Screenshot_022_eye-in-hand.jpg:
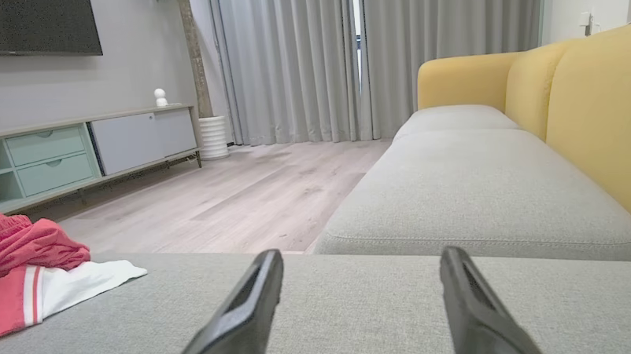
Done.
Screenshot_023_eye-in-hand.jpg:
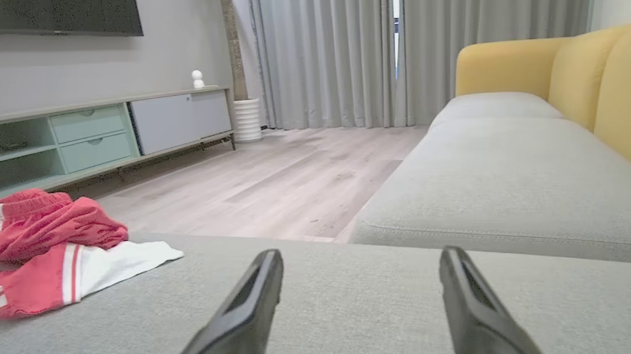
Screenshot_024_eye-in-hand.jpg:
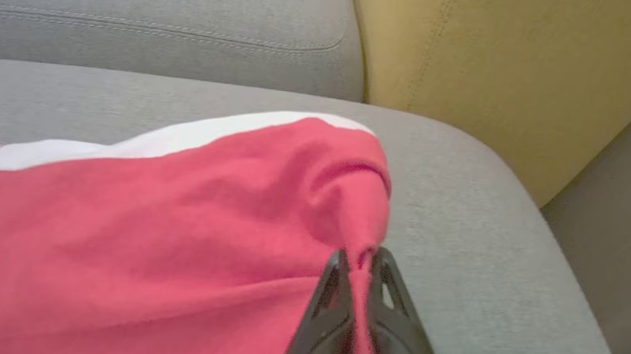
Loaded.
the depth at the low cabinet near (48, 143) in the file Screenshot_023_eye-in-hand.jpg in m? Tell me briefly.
Roughly 2.04 meters from the viewpoint.
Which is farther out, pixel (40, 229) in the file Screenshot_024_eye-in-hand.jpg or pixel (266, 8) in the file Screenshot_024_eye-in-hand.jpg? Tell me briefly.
It would be pixel (266, 8) in the file Screenshot_024_eye-in-hand.jpg.
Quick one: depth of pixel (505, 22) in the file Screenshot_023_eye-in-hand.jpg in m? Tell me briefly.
Its depth is about 3.24 meters.
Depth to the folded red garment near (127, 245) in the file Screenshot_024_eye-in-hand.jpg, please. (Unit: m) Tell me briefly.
Around 0.16 meters.
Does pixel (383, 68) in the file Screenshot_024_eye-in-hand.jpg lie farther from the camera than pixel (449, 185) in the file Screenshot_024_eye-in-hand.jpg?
yep
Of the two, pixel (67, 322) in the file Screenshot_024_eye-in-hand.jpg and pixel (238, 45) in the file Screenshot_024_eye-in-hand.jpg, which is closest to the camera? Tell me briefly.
Pixel (67, 322) in the file Screenshot_024_eye-in-hand.jpg, I think.
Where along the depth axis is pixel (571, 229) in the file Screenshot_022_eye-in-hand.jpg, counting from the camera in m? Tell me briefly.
Its depth is about 0.56 meters.
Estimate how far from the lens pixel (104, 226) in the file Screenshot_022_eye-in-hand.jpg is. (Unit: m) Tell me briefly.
I'd say 2.02 meters.
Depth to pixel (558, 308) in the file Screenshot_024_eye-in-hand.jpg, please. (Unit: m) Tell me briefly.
Looks like 0.21 meters.
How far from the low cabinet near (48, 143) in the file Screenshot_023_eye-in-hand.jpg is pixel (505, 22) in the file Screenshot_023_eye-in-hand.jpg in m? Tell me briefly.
About 3.32 meters apart.
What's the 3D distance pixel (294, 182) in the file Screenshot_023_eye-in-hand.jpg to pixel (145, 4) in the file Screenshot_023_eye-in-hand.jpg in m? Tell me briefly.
My estimate is 1.79 meters.
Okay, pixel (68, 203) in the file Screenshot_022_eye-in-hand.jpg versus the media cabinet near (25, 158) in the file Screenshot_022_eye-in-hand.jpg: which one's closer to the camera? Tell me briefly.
It looks like the media cabinet near (25, 158) in the file Screenshot_022_eye-in-hand.jpg is nearer.
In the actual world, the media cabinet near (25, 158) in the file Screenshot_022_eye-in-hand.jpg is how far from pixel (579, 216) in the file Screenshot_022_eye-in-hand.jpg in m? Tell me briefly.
I'd say 2.34 meters.
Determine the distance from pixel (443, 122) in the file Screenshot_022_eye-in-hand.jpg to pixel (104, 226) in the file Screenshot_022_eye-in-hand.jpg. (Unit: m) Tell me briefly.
That's roughly 1.73 meters.
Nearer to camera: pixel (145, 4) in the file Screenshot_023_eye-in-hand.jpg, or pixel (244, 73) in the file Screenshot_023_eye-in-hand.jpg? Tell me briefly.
Pixel (145, 4) in the file Screenshot_023_eye-in-hand.jpg is closer.
